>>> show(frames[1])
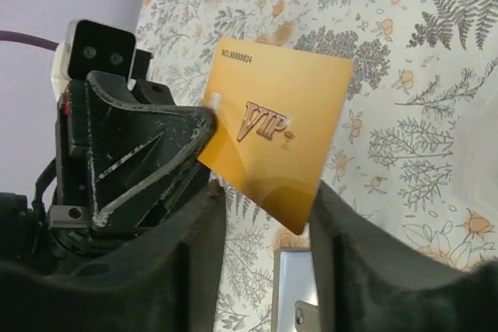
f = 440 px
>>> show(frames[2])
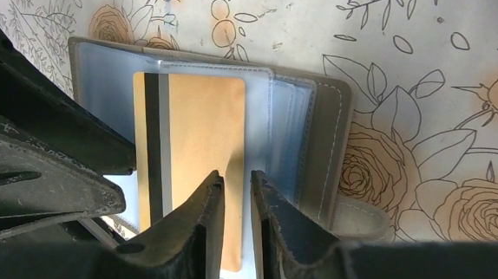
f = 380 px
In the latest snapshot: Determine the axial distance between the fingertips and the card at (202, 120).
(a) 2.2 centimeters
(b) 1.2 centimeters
a

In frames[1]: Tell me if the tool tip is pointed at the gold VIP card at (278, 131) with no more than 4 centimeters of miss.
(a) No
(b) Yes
b

